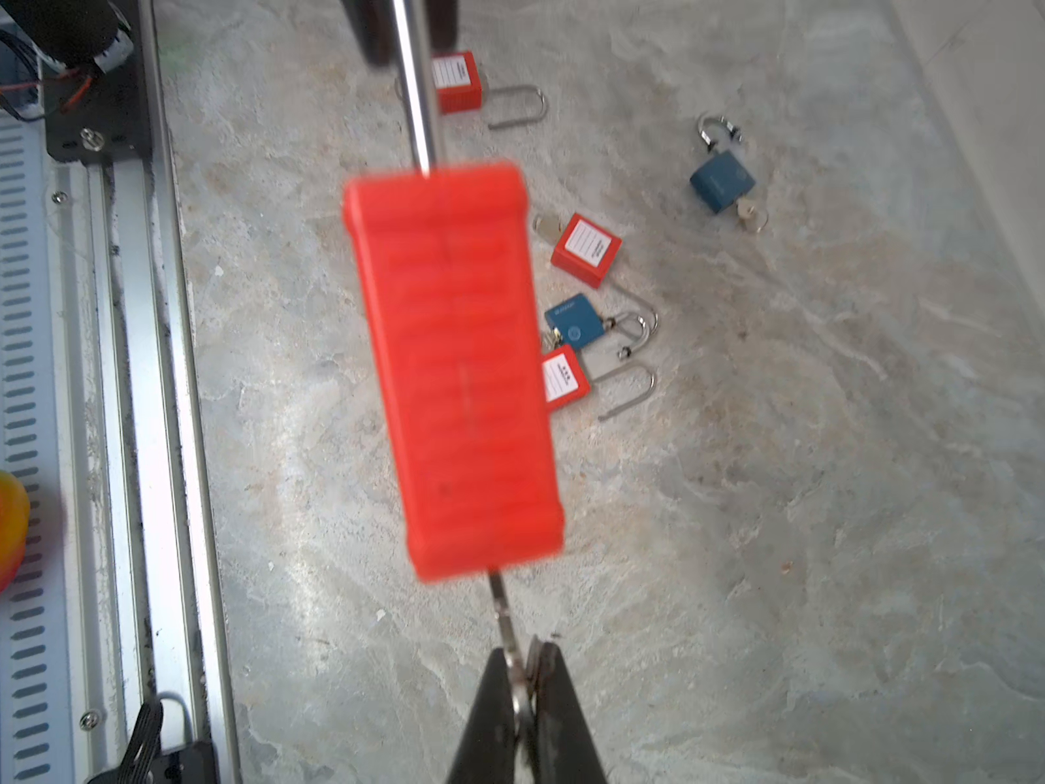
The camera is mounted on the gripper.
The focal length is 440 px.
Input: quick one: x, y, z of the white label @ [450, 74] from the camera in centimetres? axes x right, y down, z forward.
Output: [-5.4, -27.9, 37.8]
